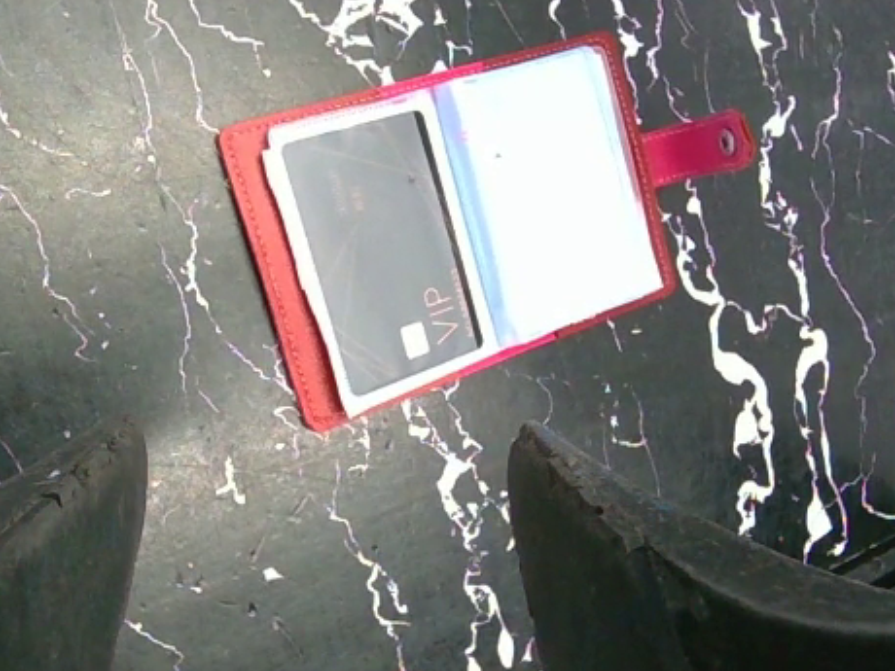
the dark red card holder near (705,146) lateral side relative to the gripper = right
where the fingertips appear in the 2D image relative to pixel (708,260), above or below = below
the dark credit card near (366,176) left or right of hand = right
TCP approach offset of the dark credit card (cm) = 13.7
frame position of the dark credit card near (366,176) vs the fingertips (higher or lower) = higher
